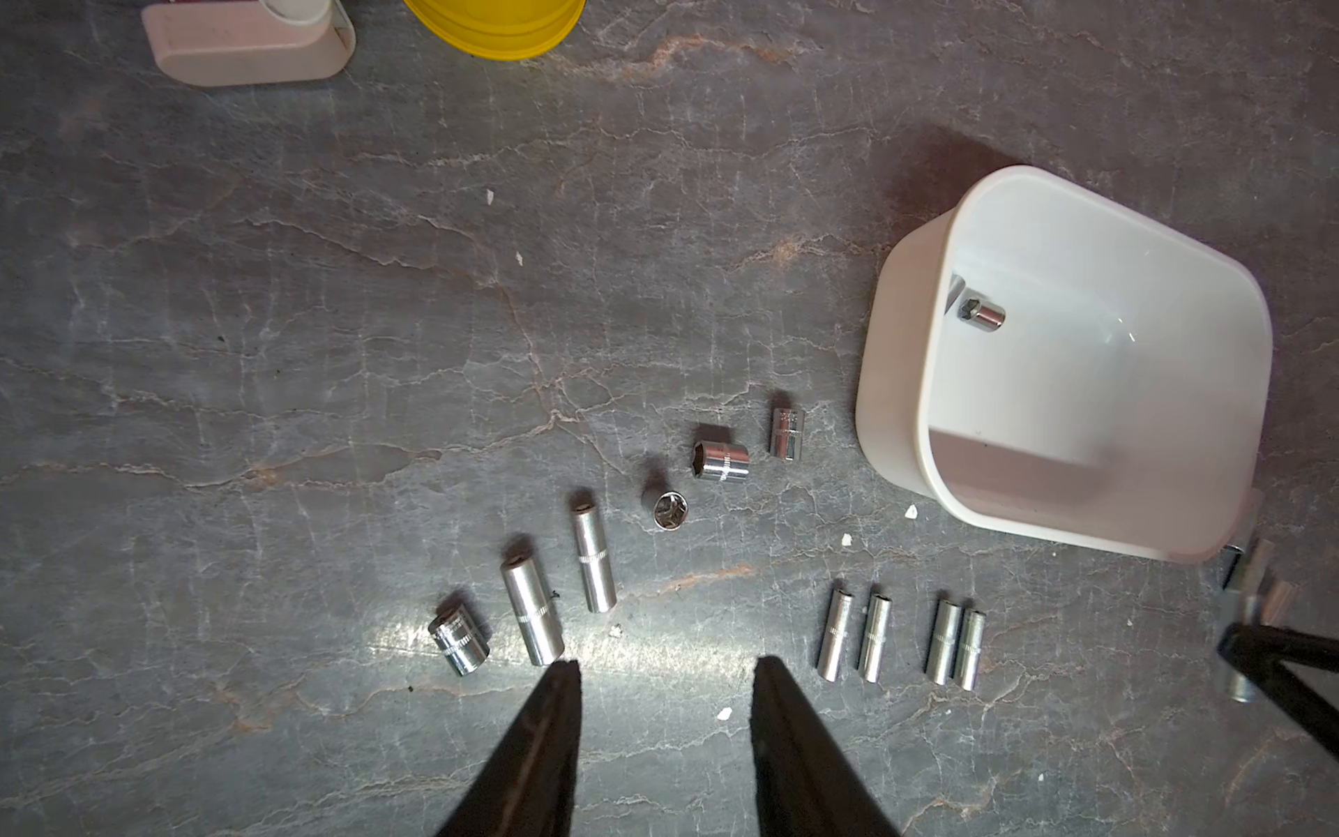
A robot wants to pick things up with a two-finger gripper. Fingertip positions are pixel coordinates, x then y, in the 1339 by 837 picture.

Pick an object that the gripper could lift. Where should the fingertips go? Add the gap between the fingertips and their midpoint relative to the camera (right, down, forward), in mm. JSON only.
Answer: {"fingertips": [[773, 493], [788, 371]], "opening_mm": 65, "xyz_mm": [65, 9, 264]}

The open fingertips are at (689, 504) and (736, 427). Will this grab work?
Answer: No

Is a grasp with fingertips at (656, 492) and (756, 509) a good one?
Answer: No

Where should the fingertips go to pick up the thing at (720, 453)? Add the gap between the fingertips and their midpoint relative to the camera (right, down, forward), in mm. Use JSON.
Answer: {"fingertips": [[711, 500], [721, 421]], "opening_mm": 40, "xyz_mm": [28, 23, 253]}

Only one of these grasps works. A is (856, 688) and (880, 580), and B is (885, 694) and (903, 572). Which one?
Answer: A

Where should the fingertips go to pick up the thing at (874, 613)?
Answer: [[858, 686], [880, 582]]

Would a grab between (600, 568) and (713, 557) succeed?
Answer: No

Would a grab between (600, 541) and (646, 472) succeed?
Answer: No

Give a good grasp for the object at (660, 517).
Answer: [[638, 534], [684, 469]]

